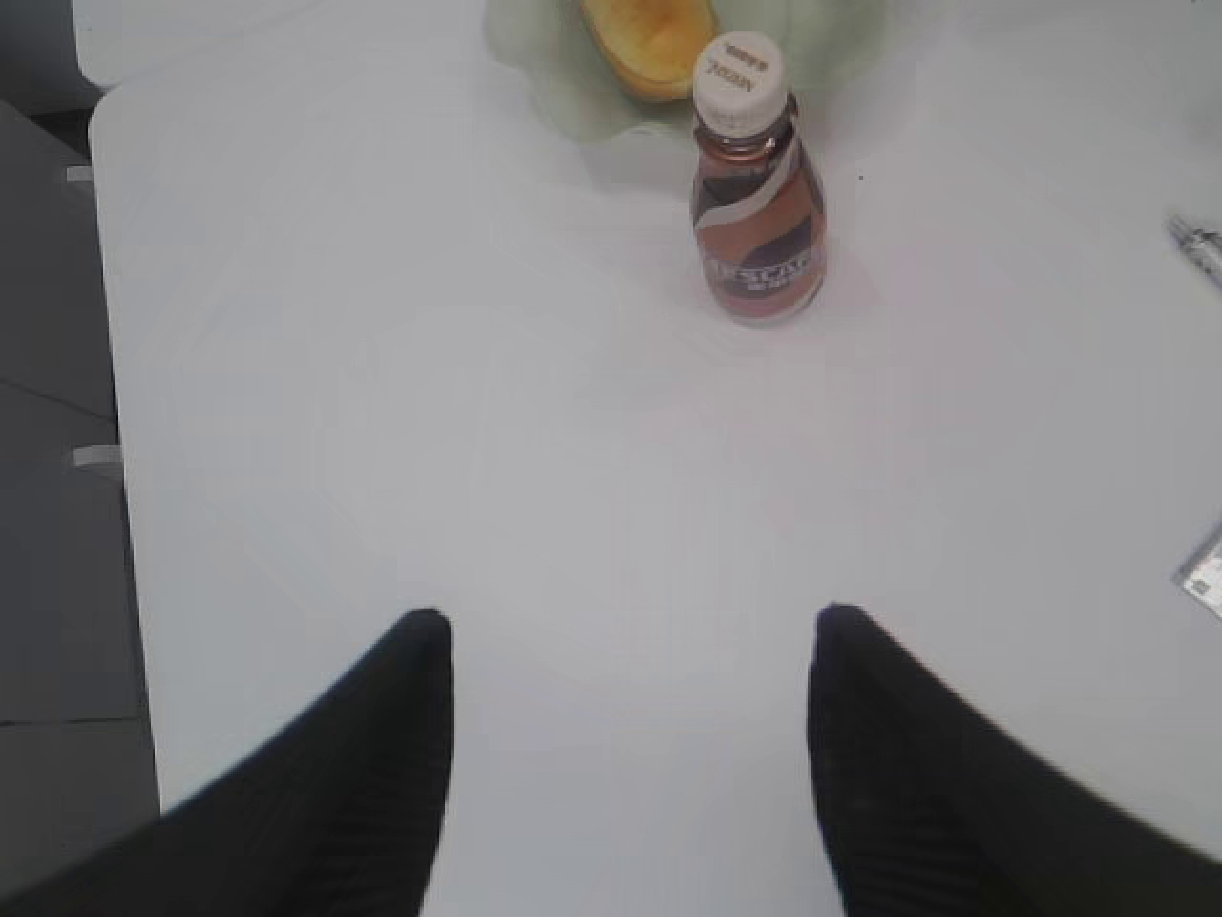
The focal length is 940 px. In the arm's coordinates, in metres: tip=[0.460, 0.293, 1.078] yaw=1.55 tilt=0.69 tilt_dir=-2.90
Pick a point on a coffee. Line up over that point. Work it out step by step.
Coffee: pixel (758, 213)
Where the gripper would land: (770, 700)
Offset right in the picture ≈ 0.009 m
Offset up in the picture ≈ 0.182 m
Picture right, in the arm's axes = (cos(yaw), sin(yaw)) = (cos(1.55), sin(1.55)) = (0.021, 1.000)
Picture up, in the arm's axes = (-sin(yaw), cos(yaw)) = (-1.000, 0.021)
Move = offset right * picture right + offset up * picture up = 0.009 * (0.021, 1.000) + 0.182 * (-1.000, 0.021) = (-0.182, 0.013) m
New position = tip + move = (0.460, 0.293) + (-0.182, 0.013) = (0.278, 0.306) m
Distance to move = sqrt((-0.182)^2 + 0.013^2) = 0.182 m
Lined up to begin with (within 0.02 m)? 0.182 >= 0.02, so no
